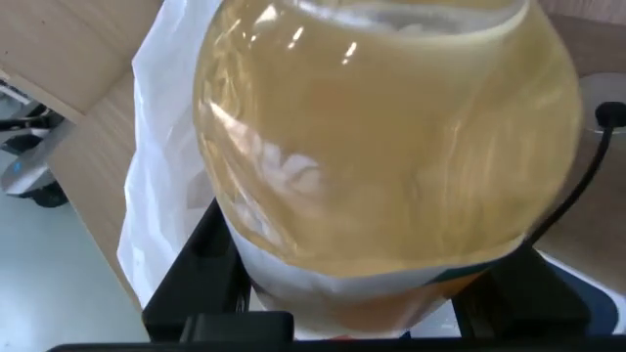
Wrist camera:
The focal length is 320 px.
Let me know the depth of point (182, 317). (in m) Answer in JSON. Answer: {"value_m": 0.065}
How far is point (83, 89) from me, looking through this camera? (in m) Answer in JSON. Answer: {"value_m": 0.524}
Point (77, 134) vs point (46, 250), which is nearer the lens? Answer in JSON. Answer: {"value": "point (77, 134)"}
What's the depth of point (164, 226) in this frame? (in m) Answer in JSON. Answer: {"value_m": 0.222}
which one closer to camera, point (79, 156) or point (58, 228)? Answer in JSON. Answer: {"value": "point (79, 156)"}
